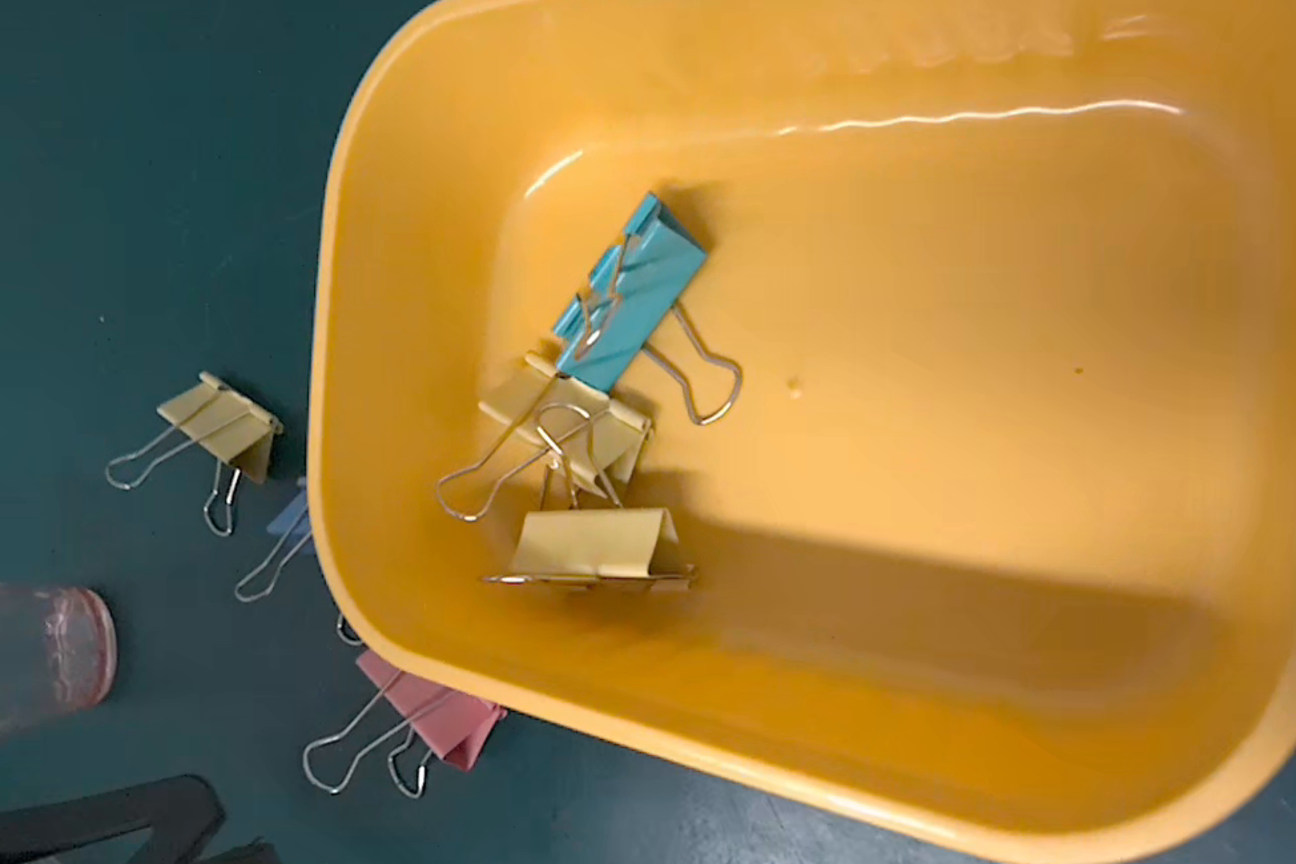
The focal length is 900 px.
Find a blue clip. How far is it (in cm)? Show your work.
Location: (640, 278)
Endpoints: (571, 375), (677, 224)
Size in the image = √((677 - 571)² + (375 - 224)²) = 184 px
True size ≈ 5.1 cm
Depth = focal length · true size / size in the image = 900 · 5.1 / 184 = 24.9 cm
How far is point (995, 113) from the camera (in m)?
0.222
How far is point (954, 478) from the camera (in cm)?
22.8
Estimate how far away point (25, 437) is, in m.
0.480
